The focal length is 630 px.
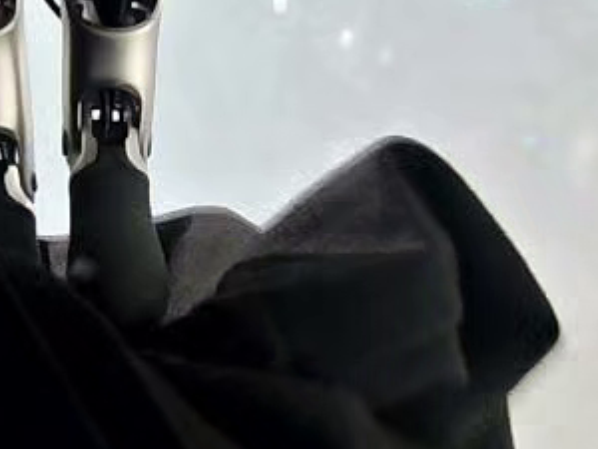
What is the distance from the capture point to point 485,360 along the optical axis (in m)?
0.147

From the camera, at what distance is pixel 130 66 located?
0.403ft

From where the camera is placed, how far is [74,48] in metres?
0.116

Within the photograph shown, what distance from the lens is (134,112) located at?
12.6 centimetres

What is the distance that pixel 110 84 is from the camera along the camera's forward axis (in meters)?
0.120

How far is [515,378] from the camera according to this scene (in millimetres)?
157

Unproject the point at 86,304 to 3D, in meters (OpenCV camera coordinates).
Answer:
(-0.026, 0.010, 0.073)

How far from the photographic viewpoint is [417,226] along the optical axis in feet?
0.442

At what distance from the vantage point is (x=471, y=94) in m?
0.578

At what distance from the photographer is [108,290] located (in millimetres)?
104
